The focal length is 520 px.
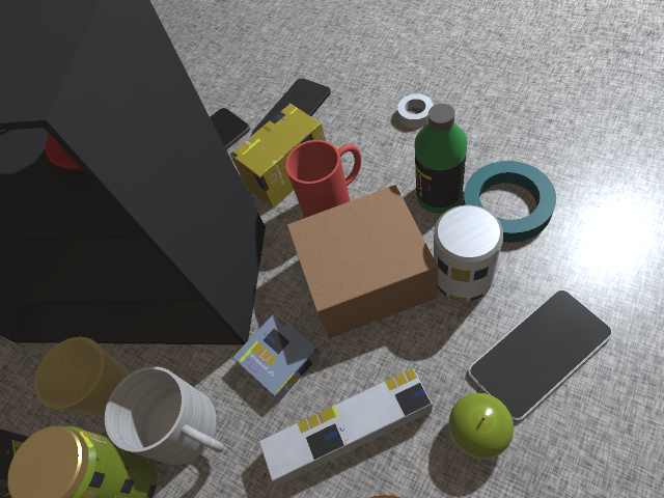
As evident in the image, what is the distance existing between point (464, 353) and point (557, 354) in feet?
0.335

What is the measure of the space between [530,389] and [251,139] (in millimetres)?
483

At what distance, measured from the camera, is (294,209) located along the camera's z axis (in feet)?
2.476

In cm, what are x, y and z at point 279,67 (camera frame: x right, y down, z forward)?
(-9.3, -32.0, 91.3)

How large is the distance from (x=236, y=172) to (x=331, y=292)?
0.625ft

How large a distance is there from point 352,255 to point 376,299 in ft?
0.188

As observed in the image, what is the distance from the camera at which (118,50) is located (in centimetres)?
39.1

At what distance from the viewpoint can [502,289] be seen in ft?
2.103

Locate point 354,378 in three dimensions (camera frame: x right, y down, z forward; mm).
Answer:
(27, 154, 616)

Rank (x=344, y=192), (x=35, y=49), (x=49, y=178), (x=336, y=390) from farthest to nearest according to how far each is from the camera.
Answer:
(x=344, y=192), (x=336, y=390), (x=49, y=178), (x=35, y=49)

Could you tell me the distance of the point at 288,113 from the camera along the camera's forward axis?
2.449 ft

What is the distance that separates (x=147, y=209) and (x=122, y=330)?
12.90 inches

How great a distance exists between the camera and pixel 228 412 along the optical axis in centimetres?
62.0

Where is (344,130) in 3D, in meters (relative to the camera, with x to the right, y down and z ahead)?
(0.020, -0.187, 0.815)

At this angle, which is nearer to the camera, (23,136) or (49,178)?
(49,178)

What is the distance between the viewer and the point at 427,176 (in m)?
0.649

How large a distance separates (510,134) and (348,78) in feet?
0.944

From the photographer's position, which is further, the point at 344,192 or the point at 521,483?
the point at 344,192

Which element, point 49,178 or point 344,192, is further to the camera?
point 344,192

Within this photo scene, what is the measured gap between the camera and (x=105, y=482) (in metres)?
0.494

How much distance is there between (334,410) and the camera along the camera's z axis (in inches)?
22.19

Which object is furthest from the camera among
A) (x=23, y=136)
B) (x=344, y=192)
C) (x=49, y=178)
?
(x=344, y=192)

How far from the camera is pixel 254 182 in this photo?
73.4 cm
